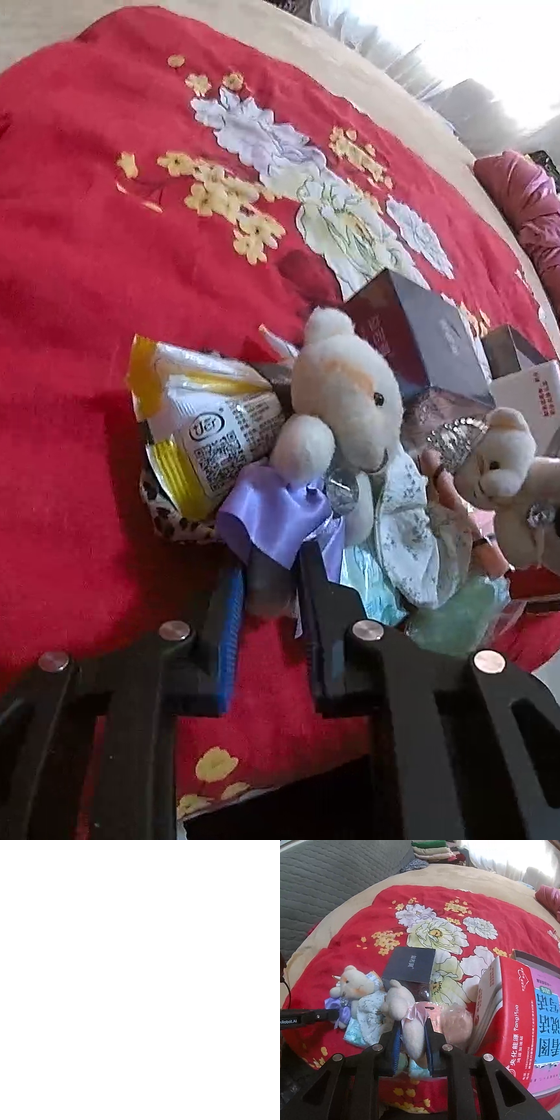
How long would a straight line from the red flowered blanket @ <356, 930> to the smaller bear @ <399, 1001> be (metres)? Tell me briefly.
0.343 m

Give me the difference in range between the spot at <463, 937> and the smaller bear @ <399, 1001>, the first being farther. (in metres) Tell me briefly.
by 0.204 m

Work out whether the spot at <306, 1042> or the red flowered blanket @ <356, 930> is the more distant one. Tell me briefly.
The red flowered blanket @ <356, 930> is the more distant one.

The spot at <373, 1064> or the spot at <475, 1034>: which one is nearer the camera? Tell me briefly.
That would be the spot at <373, 1064>.

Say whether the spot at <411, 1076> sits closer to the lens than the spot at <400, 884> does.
Yes.

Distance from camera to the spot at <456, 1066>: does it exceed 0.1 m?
No.

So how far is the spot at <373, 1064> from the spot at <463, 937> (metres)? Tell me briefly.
Somewhere around 0.331 m.

